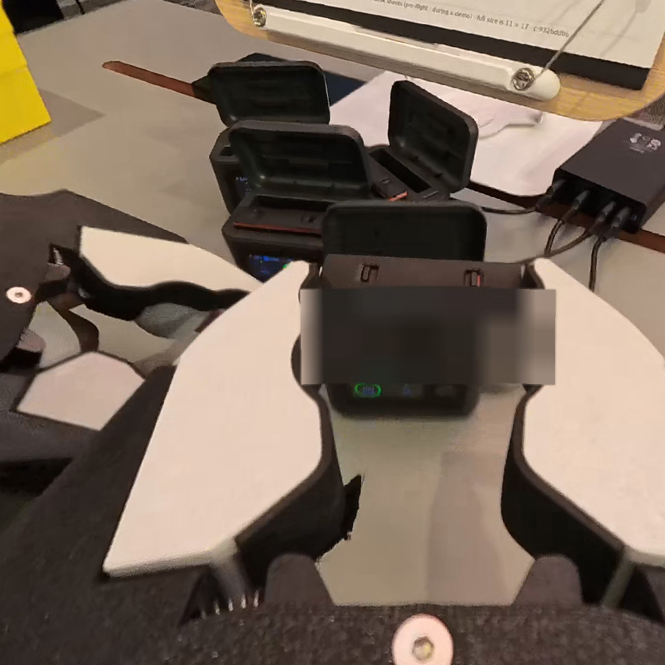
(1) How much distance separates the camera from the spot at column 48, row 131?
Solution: 48.8cm
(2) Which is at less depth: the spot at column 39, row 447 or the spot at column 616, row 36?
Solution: The spot at column 39, row 447
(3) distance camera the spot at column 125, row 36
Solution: 62.8cm
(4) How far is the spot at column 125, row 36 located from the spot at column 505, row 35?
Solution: 53.2cm
